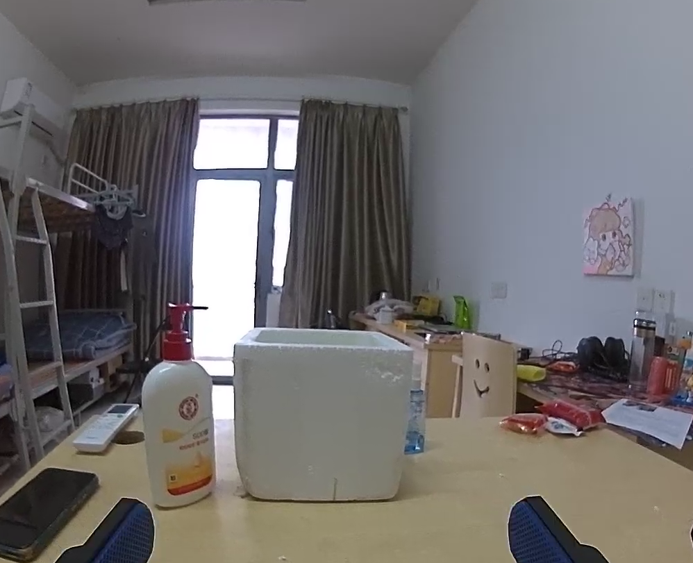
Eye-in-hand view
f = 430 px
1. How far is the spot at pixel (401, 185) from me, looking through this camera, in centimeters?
404 centimeters
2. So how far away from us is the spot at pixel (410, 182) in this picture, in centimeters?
410 centimeters
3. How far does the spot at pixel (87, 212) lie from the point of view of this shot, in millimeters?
2538 millimeters
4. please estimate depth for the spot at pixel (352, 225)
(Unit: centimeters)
394 centimeters
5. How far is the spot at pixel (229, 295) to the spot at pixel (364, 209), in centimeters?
149 centimeters
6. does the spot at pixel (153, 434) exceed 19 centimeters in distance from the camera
Yep
